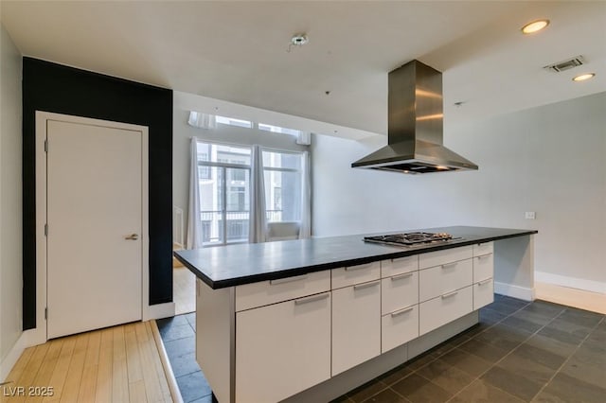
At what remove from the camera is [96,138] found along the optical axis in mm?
2658

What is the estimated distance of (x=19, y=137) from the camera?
2.29m

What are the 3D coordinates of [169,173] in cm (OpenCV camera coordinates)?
(-147, -31, 305)

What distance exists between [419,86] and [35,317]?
3.93 meters

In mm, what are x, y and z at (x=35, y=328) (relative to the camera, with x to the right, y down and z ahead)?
(-2280, 1086, 2373)

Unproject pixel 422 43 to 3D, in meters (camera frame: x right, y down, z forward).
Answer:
(0.95, -1.25, 2.20)

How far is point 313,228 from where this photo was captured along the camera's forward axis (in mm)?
8406

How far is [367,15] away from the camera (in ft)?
6.09

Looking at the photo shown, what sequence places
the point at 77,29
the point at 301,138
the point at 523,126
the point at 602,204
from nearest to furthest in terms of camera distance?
the point at 77,29 → the point at 602,204 → the point at 523,126 → the point at 301,138

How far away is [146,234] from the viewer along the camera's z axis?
289cm

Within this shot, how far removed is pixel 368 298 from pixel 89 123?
2918mm

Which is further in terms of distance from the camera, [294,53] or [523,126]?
[523,126]

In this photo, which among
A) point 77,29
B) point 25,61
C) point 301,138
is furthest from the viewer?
point 301,138

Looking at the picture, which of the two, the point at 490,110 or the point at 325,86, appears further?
the point at 490,110

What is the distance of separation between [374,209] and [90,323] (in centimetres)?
549

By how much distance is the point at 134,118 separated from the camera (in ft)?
9.37

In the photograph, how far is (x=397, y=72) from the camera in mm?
2633

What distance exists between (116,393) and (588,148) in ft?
18.4

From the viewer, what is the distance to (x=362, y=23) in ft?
6.37

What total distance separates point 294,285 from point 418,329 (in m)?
1.19

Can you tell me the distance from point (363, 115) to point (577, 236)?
11.0 ft

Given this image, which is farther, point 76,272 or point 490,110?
point 490,110

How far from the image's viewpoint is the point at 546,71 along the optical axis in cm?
273
